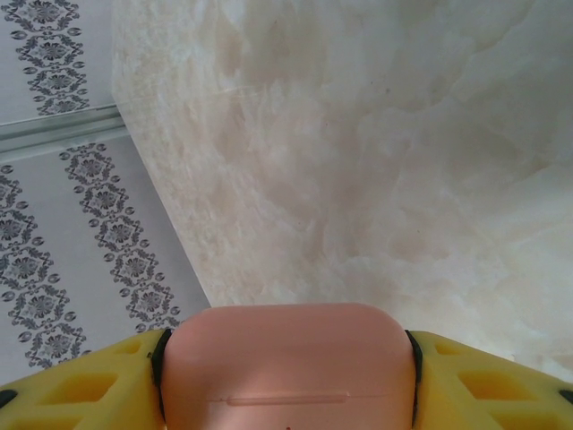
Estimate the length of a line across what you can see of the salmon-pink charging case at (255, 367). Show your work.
True size ≈ 5.5 cm
Edge pixels: (163, 367), (414, 367)
Apparent size = 414 - 163 = 251 px
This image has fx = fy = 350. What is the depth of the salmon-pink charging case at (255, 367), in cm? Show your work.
Depth = focal length · true size / apparent size = 350 · 5.5 / 251 = 7.7 cm
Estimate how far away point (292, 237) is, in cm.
26.3
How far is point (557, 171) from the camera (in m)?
0.112
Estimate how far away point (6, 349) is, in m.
0.459
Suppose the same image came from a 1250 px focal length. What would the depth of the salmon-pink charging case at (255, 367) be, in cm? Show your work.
Depth = focal length · true size / apparent size = 1250 · 5.5 / 251 = 27.4 cm
